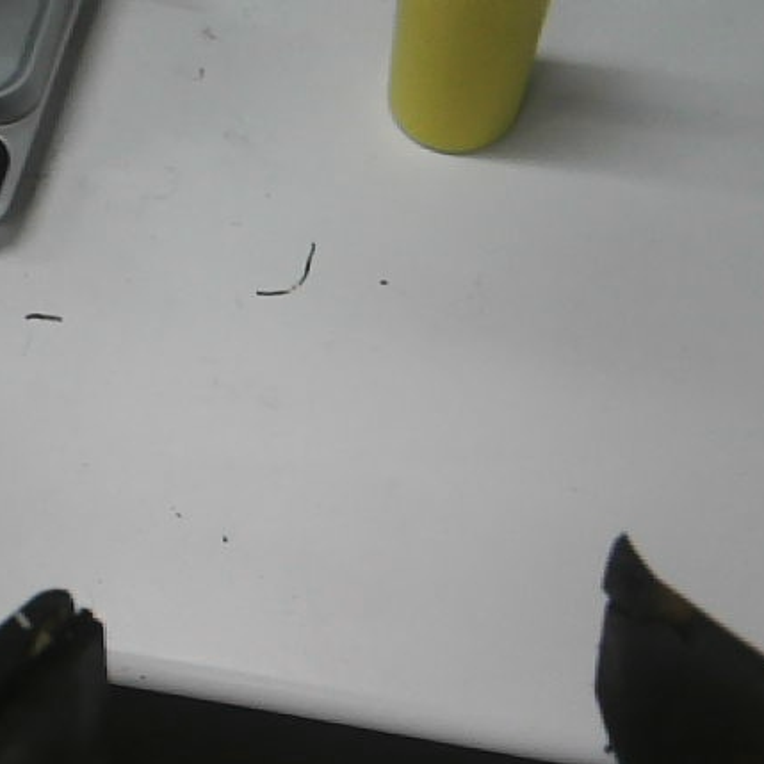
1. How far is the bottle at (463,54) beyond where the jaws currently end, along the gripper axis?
0.283 m.
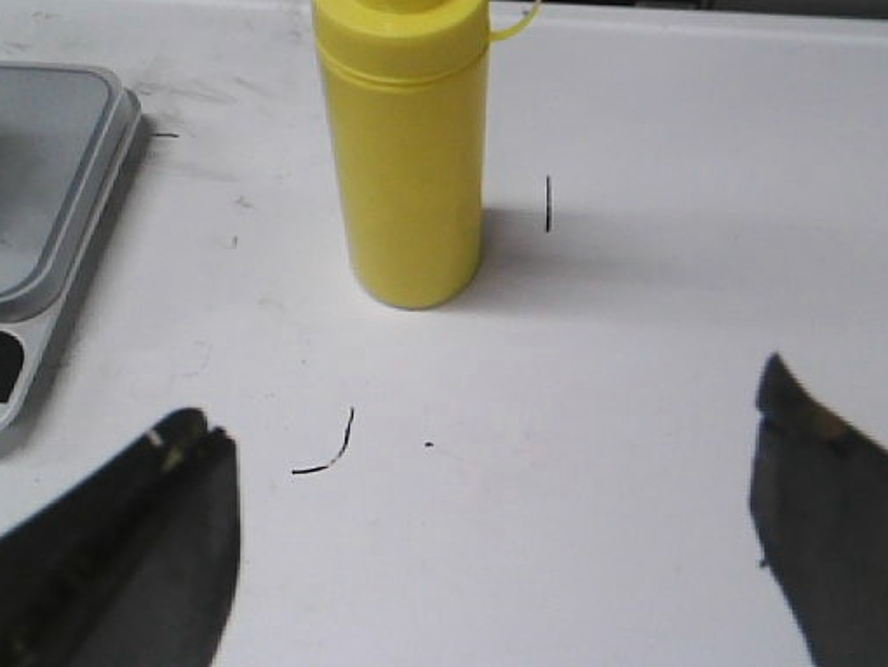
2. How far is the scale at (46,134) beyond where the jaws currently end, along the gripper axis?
0.300 m.
